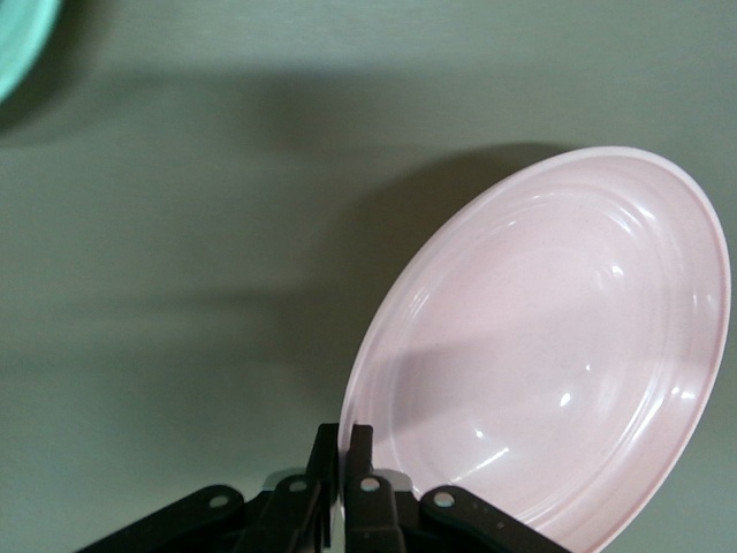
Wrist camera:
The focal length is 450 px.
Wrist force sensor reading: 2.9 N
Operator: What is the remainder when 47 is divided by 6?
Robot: The remainder is 5.
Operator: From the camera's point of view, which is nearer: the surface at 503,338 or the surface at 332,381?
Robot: surface at 503,338
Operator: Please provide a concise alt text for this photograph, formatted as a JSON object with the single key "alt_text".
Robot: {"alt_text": "A robotic gripper holding a pale pink dish by its rim above a plain grey-green surface."}
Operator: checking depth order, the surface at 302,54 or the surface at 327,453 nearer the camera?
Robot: surface at 327,453
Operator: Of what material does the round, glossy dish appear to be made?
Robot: Apparently smooth, glossy plastic
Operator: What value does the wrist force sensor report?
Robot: 2.9 N
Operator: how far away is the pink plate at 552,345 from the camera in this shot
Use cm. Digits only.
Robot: 20.9
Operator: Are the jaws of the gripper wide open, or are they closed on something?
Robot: The jaws are closed on the rim of the dish.
